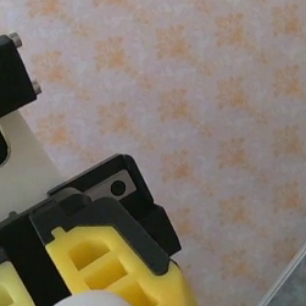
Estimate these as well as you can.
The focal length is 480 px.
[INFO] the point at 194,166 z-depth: 758 millimeters.
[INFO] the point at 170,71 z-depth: 728 millimeters.
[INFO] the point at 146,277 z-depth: 118 millimeters.
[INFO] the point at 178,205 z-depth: 761 millimeters.
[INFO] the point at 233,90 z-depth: 754 millimeters.
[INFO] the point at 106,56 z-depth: 705 millimeters.
